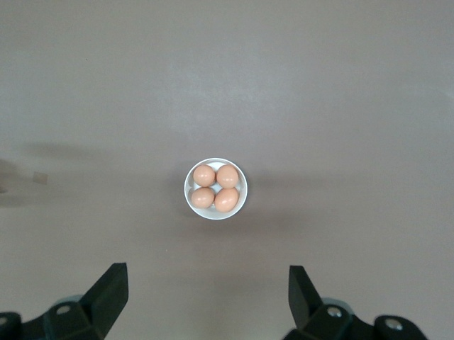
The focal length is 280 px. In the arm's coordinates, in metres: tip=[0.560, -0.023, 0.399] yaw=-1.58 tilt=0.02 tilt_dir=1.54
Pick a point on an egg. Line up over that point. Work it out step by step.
Egg: at (228, 173)
Where the gripper would land: (225, 181)
Error right in the image ~ 0.006 m
Error up in the image ~ 0.014 m
Image right, in the arm's axes = (cos(yaw), sin(yaw)) = (cos(-1.58), sin(-1.58)) = (-0.009, -1.000)
Image up, in the arm's axes = (-sin(yaw), cos(yaw)) = (1.000, -0.009)
Move = error right * image right + error up * image up = 0.006 * (-0.009, -1.000) + 0.014 * (1.000, -0.009) = (0.014, -0.006) m
Goal = tip + move = (0.560, -0.023) + (0.014, -0.006) = (0.574, -0.029) m
Length of the move = sqrt(0.014**2 + (-0.006)**2) = 0.015 m
Lined up before moving (within 0.02 m)? 0.015 < 0.02, so yes
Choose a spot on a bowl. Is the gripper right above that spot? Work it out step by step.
Bowl: at (210, 212)
Where the gripper would land: (225, 181)
Error right in the image ~ -0.030 m
Error up in the image ~ -0.063 m
Image right, in the arm's axes = (cos(yaw), sin(yaw)) = (cos(-1.58), sin(-1.58)) = (-0.009, -1.000)
Image up, in the arm's axes = (-sin(yaw), cos(yaw)) = (1.000, -0.009)
Move = error right * image right + error up * image up = -0.030 * (-0.009, -1.000) + (-0.063) * (1.000, -0.009) = (-0.063, 0.031) m
Goal = tip + move = (0.560, -0.023) + (-0.063, 0.031) = (0.497, 0.008) m
Length of the move = sqrt((-0.063)**2 + 0.031**2) = 0.070 m
Lined up (within 0.02 m)? 0.070 >= 0.02, so no
